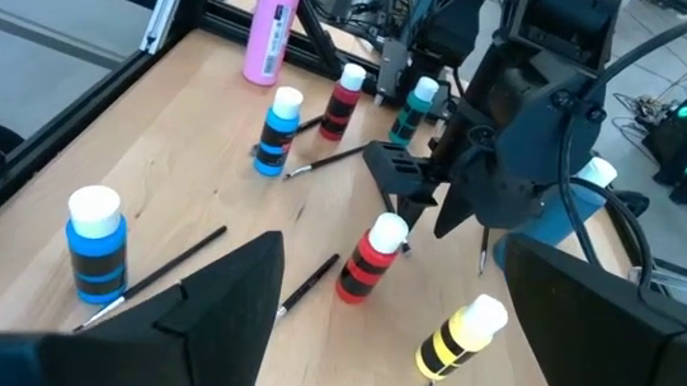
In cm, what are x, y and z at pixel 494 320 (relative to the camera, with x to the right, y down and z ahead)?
(11.1, 9.4, 30.1)

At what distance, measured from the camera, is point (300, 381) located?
32.5cm

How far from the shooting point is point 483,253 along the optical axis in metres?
0.487

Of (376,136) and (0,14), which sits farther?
(0,14)

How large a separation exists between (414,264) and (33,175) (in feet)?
1.216

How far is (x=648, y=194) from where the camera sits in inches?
104.85

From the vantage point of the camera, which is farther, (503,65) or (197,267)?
(197,267)

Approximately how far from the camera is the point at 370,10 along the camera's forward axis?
9.221 feet

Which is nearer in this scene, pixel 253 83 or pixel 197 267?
pixel 197 267

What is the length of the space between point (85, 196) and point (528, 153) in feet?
0.923

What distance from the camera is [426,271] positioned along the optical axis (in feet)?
1.455

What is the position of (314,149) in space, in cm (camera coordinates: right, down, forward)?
(-3.6, -5.5, 51.9)

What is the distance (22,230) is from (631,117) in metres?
4.391

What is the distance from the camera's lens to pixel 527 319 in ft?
0.306

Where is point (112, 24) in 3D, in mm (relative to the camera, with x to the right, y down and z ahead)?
(-1091, -796, 1957)

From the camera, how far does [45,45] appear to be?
1.716 meters

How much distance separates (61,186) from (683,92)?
4697mm

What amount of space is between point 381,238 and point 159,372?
0.280 meters

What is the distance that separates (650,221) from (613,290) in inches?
117.14

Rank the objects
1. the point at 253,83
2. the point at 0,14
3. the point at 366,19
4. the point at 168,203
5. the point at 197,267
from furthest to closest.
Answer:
1. the point at 366,19
2. the point at 0,14
3. the point at 253,83
4. the point at 168,203
5. the point at 197,267

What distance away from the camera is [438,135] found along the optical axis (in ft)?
2.102

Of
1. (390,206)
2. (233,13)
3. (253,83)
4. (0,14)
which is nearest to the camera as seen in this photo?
(390,206)

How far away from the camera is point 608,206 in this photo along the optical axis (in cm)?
65.6
